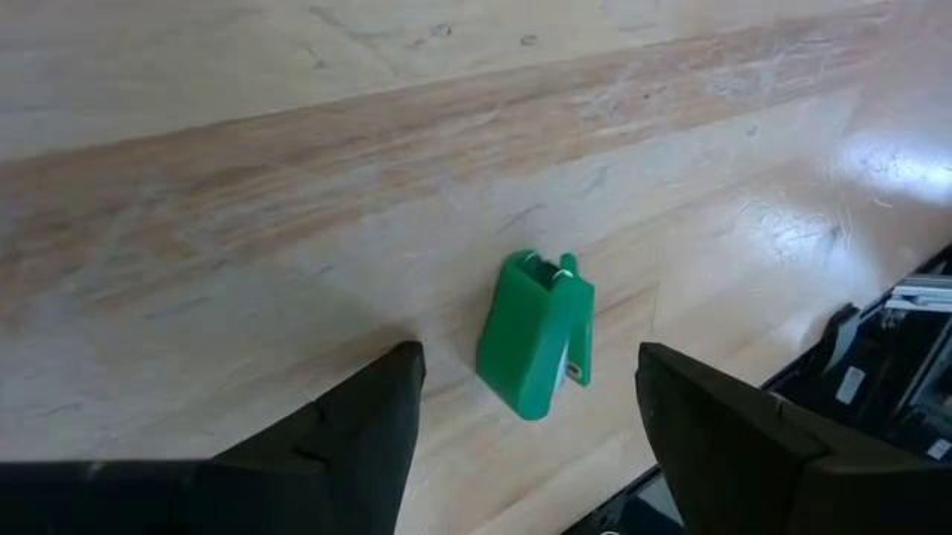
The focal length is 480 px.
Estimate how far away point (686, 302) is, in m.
0.164
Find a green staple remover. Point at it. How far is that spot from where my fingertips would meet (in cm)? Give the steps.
Where the fingertips would meet: at (524, 357), depth ≈ 11.0 cm
Green staple remover: at (536, 335), depth ≈ 10.6 cm
Forward = object depth - fingertip depth = 10.6 - 11.0 = -0.4 cm
Right of the fingertips ≈ 0.2 cm
Down from the fingertips ≈ -0.5 cm
Straight-line distance = √(forward² + right² + down²) = √((-0.4)² + 0.2² + (-0.5)²) = 0.7 cm
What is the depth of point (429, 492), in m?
0.129
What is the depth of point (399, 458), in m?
0.088
